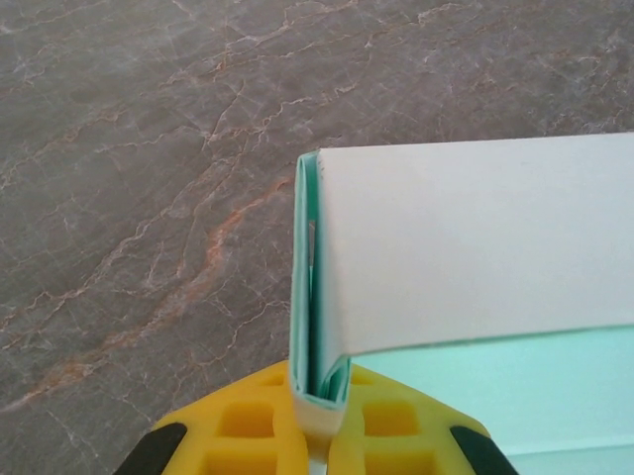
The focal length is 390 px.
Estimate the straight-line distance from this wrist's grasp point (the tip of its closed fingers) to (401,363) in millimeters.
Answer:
60

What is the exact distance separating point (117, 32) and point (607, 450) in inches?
12.95

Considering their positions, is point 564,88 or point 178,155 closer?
point 178,155

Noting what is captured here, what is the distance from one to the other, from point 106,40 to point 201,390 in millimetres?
211

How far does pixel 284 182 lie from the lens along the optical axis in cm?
20.2

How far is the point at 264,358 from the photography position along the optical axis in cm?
16.4

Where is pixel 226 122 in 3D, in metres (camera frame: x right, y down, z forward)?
(-0.047, -0.064, 0.214)

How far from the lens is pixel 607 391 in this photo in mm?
151

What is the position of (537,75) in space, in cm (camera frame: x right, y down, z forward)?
(15.0, -10.8, 25.6)

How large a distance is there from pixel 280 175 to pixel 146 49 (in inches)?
4.69

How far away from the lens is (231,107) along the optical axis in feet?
0.719

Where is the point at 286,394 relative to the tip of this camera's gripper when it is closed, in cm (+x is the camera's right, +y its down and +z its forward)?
(-0.6, -0.5, -2.0)

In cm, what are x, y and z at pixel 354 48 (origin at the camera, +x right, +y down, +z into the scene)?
(2.7, -12.2, 25.0)

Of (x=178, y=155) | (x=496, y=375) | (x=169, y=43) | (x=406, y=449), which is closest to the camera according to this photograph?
(x=406, y=449)

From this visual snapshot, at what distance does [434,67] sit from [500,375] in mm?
192

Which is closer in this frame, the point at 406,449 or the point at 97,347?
the point at 406,449

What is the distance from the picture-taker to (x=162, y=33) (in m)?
0.239

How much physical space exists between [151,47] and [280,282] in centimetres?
16.8

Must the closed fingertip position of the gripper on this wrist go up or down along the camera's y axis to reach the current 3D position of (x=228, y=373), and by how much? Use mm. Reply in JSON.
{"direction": "down", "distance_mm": 21}

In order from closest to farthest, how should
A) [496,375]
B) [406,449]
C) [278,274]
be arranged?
[406,449] < [496,375] < [278,274]

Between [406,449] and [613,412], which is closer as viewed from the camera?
[406,449]

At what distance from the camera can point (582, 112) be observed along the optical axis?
0.808ft

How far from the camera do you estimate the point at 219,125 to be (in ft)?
0.700

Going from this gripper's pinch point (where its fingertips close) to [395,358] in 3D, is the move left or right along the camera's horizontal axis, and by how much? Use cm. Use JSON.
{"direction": "right", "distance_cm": 3.0}

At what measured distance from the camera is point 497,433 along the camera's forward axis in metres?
0.155

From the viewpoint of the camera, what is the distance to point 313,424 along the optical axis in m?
0.064

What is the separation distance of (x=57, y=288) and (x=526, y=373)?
0.196m
